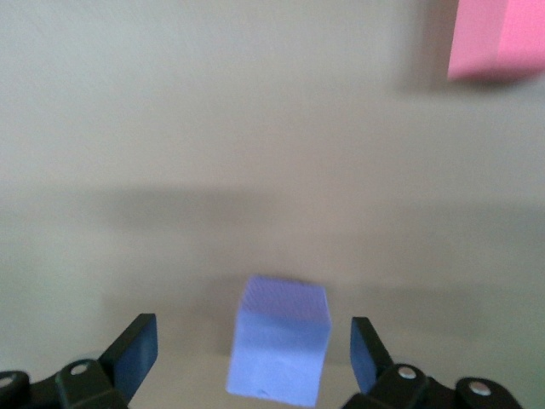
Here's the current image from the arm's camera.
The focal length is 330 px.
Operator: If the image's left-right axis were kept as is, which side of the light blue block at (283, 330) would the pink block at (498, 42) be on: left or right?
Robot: right
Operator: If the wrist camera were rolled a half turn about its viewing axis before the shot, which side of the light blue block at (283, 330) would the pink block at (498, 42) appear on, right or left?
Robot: left
